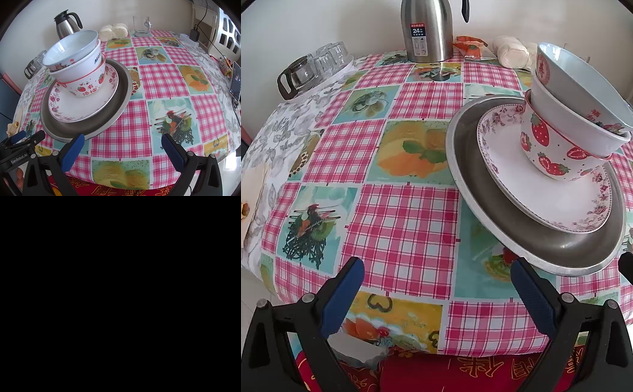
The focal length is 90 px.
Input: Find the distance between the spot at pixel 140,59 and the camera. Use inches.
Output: 10.9in.
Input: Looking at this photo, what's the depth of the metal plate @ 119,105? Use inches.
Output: 6.2in.
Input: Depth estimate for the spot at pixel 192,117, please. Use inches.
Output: 6.6in.
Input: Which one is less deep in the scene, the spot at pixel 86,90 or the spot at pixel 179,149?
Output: The spot at pixel 179,149.
